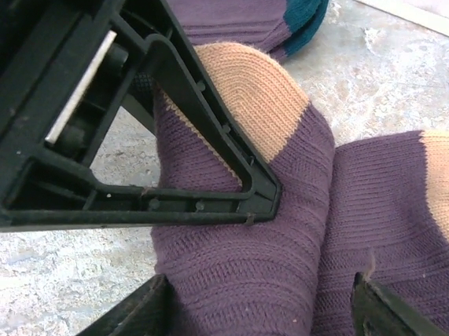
**Question:** If the jaws kept going straight ahead, would they pass within 4 centimetres of the purple ribbed fabric socks @ <244, 249>?
**Answer:** yes

